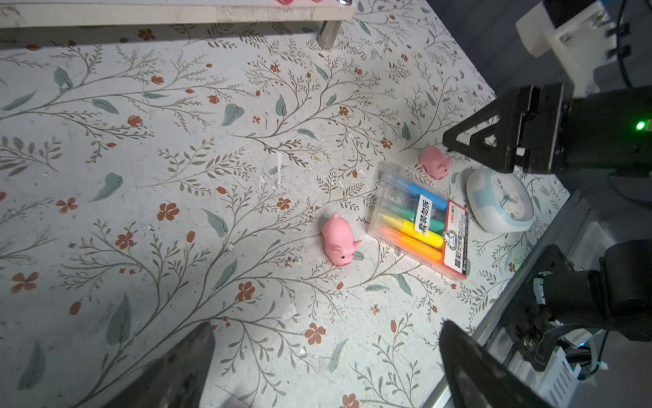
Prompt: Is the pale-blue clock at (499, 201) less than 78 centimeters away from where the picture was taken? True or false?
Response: True.

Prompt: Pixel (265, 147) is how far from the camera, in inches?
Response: I'd say 10.3 inches.

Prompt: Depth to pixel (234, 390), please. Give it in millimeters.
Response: 179 millimeters.

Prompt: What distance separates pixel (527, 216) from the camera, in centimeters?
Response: About 33.3 centimeters from the camera.

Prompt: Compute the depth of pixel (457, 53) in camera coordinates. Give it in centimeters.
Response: Its depth is about 51.6 centimeters.

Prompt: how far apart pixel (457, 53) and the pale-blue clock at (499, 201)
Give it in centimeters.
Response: 37.4 centimeters or so.

